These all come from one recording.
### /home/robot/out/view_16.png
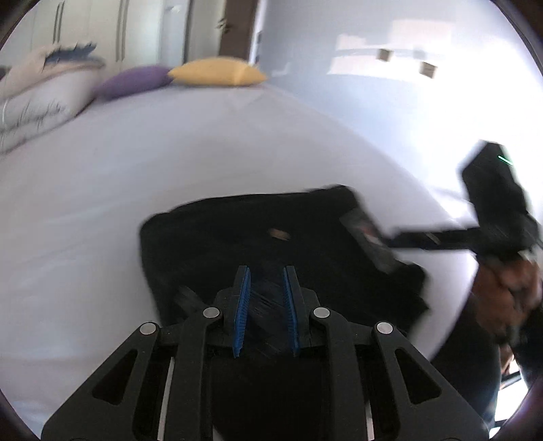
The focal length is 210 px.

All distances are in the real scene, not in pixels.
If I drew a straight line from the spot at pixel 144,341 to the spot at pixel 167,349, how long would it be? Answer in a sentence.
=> They're about 1.0 cm apart.
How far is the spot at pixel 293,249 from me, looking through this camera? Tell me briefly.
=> 23.1 cm, roughly.
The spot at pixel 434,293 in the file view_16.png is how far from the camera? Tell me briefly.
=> Maybe 24.9 cm.
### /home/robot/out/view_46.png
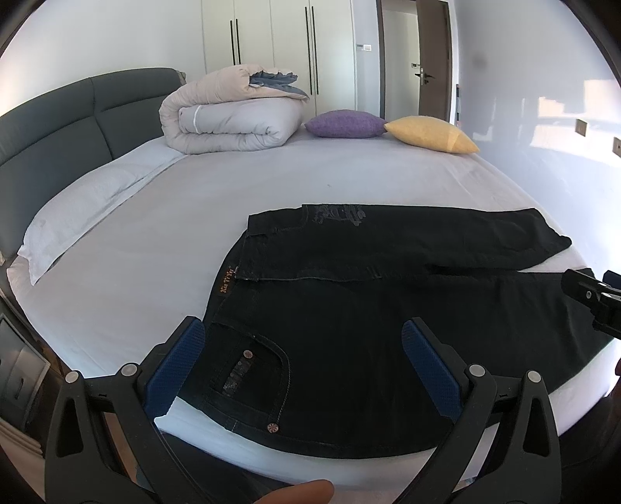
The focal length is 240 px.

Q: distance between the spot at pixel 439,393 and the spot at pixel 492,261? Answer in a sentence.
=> My estimate is 39.3 cm.
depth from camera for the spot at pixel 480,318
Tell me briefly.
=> Depth: 26.2 cm.
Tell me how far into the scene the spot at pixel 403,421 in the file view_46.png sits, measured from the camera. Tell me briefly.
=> Around 18.1 cm.
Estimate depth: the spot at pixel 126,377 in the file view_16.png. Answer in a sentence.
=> That's 4.6 cm.
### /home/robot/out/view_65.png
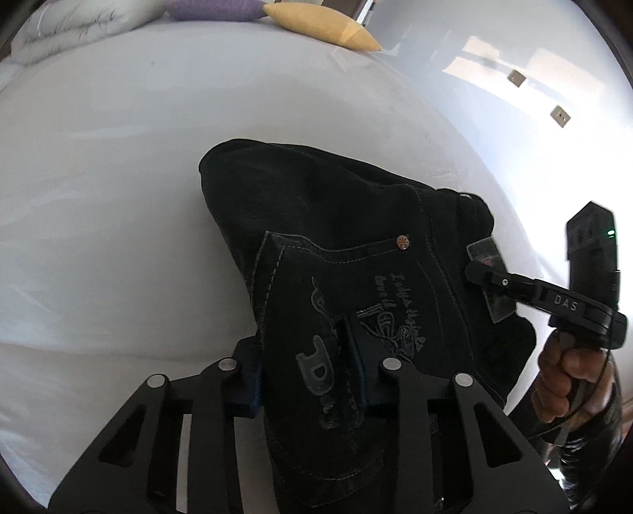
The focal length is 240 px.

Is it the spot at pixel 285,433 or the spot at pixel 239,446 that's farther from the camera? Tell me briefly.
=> Probably the spot at pixel 239,446.
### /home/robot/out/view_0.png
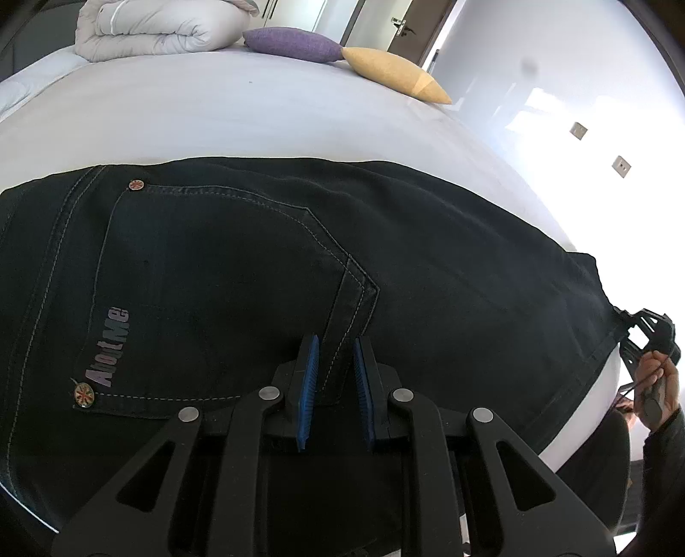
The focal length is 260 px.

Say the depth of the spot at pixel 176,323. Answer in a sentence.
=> I'd say 10.9 cm.
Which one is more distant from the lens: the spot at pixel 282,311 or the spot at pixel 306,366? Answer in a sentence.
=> The spot at pixel 282,311 sits farther back.
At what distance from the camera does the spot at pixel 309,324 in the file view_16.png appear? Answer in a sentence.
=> It's roughly 7.6 cm from the lens.
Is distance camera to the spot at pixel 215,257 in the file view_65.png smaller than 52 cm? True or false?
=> true
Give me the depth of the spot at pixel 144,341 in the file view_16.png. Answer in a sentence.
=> The spot at pixel 144,341 in the file view_16.png sits about 5.9 cm away.
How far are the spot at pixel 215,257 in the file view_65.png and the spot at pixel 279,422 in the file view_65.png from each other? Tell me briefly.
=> About 17.1 cm apart.
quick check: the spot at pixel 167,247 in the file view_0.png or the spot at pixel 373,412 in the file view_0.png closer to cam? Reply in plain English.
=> Looks like the spot at pixel 373,412 in the file view_0.png.
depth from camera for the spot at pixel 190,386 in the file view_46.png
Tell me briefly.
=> Somewhere near 22.1 cm.
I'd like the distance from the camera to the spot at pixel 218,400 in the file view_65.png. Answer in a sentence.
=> That's 6.1 cm.
